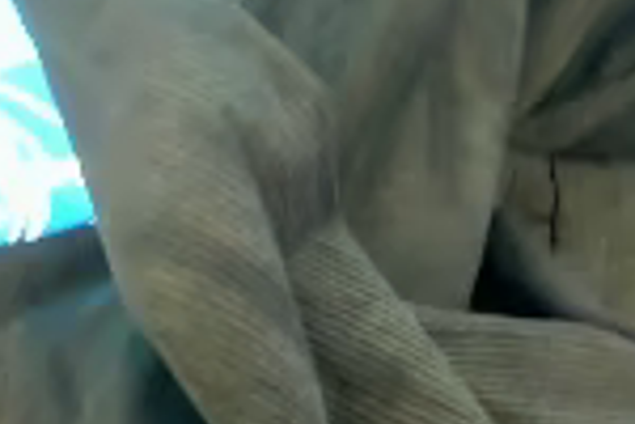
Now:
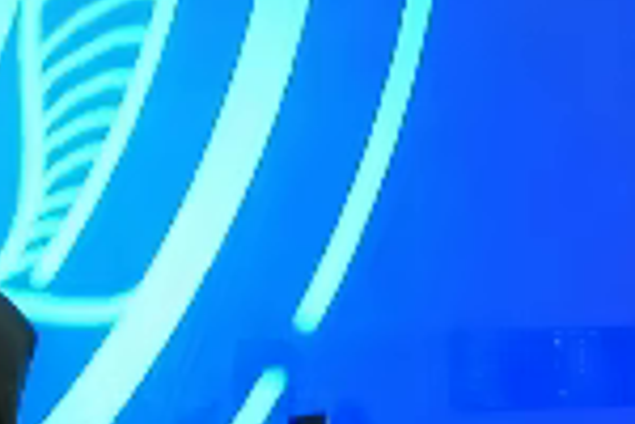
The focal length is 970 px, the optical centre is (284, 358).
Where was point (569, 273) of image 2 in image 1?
out of view
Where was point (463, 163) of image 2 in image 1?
out of view
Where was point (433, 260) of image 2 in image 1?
out of view
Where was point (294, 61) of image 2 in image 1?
out of view
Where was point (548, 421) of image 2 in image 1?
out of view
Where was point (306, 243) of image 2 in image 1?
out of view
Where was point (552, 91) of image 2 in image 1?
out of view
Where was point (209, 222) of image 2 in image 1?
out of view
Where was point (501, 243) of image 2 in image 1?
out of view
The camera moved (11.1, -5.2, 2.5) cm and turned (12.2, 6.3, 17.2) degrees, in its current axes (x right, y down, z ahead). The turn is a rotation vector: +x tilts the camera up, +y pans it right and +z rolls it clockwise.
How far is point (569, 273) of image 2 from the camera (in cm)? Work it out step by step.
Same point in image 1: out of view, so can't triangulate
Estimated depth ~ 37.4 cm
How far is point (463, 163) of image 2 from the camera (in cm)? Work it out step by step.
Same point in image 1: out of view, so can't triangulate
Estimated depth ~ 37.3 cm
